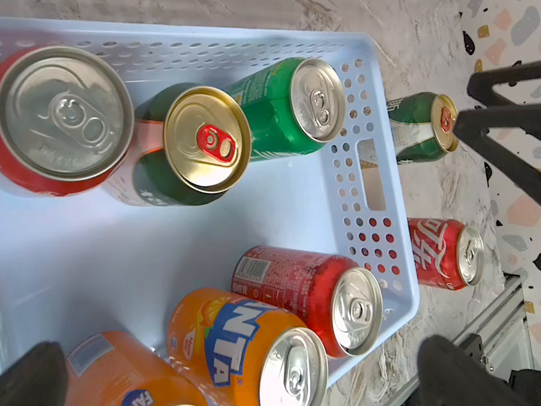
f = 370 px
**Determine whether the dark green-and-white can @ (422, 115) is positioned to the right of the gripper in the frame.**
Yes.

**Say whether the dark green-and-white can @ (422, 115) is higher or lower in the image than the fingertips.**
In the image, the dark green-and-white can @ (422, 115) appears higher than the fingertips.

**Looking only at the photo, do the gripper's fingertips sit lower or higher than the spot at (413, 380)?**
The gripper's fingertips are higher in the photo.

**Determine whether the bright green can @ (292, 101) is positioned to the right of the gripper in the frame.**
Yes.

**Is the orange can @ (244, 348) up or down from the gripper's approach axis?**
It's down in the gripper's frame.

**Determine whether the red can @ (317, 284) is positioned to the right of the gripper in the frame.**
Yes.

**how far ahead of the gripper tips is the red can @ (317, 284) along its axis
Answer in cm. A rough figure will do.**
12 cm or so.

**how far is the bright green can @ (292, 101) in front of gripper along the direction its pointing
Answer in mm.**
159 mm more.

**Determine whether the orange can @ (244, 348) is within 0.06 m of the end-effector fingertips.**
No.

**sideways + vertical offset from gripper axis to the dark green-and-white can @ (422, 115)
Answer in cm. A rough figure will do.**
It's 17 cm right and 4 cm down.

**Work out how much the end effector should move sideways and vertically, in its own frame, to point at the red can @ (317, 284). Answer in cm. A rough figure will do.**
Go 5 cm right and 10 cm down.

